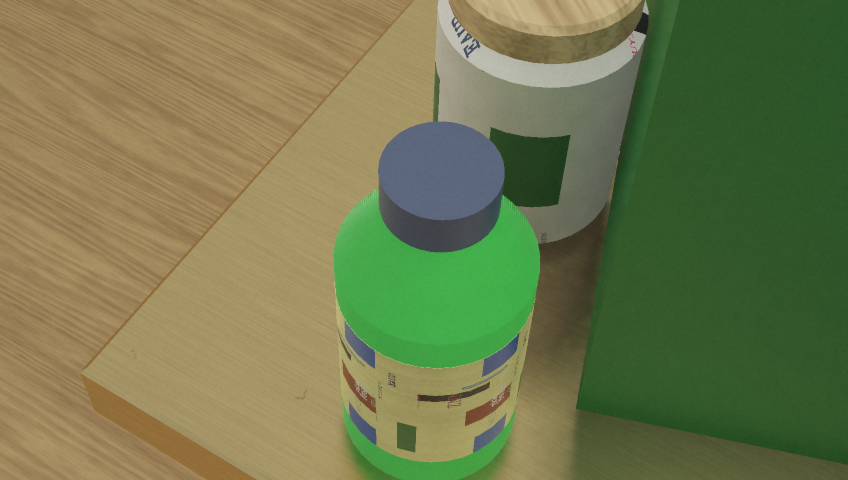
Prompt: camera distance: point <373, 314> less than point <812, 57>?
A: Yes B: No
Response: B

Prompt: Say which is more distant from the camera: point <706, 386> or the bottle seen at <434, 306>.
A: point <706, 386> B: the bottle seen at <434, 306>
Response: A

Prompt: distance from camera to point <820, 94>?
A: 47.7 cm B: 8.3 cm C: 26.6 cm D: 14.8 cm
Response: C

